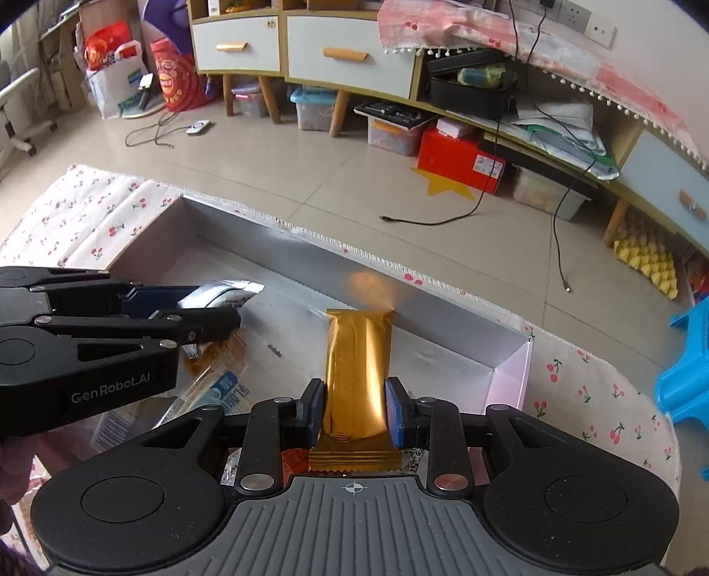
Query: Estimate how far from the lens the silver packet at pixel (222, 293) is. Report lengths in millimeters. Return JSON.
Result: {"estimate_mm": 177}
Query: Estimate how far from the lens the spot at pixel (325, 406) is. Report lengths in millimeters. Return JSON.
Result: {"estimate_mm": 130}
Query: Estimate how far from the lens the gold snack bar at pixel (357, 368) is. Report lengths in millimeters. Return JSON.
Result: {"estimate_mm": 146}
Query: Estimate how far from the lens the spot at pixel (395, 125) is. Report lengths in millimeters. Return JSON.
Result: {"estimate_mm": 758}
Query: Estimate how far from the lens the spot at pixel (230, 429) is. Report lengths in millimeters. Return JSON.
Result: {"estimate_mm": 82}
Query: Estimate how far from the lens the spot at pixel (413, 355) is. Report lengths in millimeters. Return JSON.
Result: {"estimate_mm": 203}
